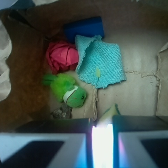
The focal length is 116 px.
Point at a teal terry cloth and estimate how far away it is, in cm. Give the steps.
Position in the image: (102, 63)
Edges: (100, 35), (101, 88)
Apparent span = sqrt((101 - 100)^2 + (88 - 35)^2) = 53 px
Physical span: about 8.3 cm
Distance = focal length * physical span / apparent span = 116 * 8.3 / 53 = 18.2 cm
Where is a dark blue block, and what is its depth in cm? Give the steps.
Position in the image: (84, 27)
Edges: (64, 33), (102, 26)
Apparent span = sqrt((102 - 64)^2 + (33 - 26)^2) = 39 px
Physical span: about 5.8 cm
Distance = focal length * physical span / apparent span = 116 * 5.8 / 39 = 17.3 cm
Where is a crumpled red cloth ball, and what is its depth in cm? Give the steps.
Position in the image: (62, 56)
Edges: (46, 59), (77, 52)
Apparent span = sqrt((77 - 46)^2 + (59 - 52)^2) = 32 px
Physical span: about 4.7 cm
Distance = focal length * physical span / apparent span = 116 * 4.7 / 32 = 17.0 cm
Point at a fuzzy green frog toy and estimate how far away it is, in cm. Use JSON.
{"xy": [69, 93], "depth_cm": 17.0}
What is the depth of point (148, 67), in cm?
19.2
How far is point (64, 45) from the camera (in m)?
0.167
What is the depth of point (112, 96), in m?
0.198
